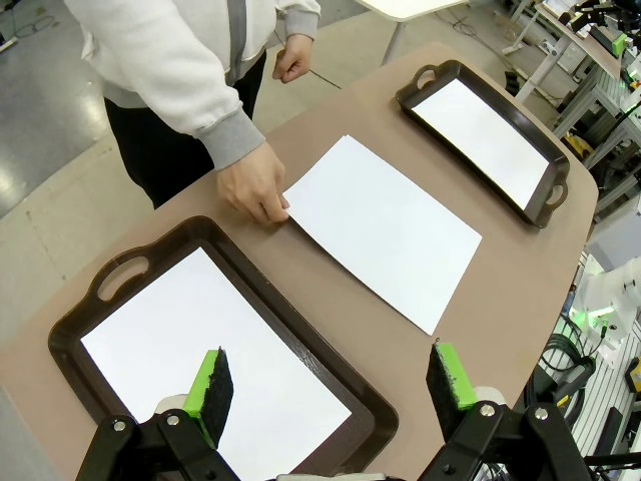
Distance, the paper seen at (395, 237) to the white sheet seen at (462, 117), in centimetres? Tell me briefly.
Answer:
36 centimetres or so.
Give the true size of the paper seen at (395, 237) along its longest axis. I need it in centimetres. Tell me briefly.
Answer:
Roughly 30 centimetres at its longest.
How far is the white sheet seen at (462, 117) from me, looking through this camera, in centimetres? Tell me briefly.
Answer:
The white sheet seen at (462, 117) sits about 70 centimetres away.
